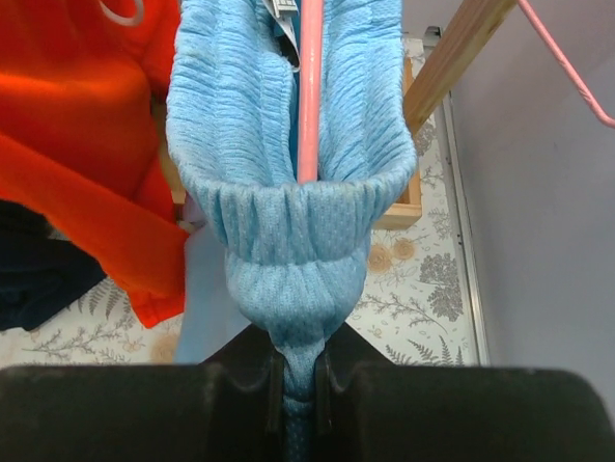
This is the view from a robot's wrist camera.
Question: Guess how far the point at (215, 160) is from the lens. Roughly is fine.
Answer: 99 millimetres

Question: Report the depth value at the point at (423, 201). Roughly is fine.
Answer: 570 millimetres

Question: Compute the depth of the point at (87, 146) in camera coordinates. Roughly is fine.
Answer: 254 millimetres

Question: What depth would a depth sensor at the camera report for the point at (172, 249)? Roughly is fine.
Answer: 389 millimetres

Question: How far is the point at (215, 160) from the point at (494, 110)? Roughly is fine.
Answer: 549 millimetres

